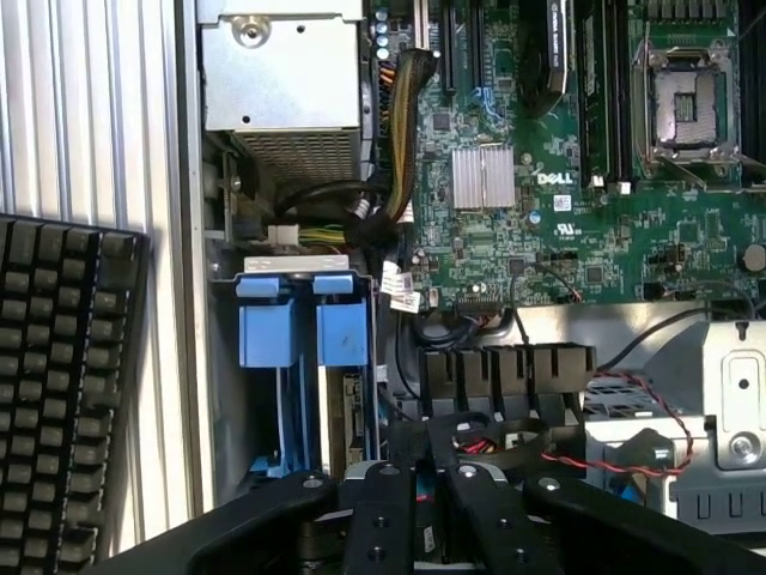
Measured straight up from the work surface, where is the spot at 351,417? 152 millimetres
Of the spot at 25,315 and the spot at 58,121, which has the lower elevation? the spot at 58,121
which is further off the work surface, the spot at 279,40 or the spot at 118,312 the spot at 279,40
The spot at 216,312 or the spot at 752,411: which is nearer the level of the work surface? the spot at 752,411
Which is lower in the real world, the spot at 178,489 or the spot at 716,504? the spot at 178,489
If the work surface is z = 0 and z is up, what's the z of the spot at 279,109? 166 millimetres
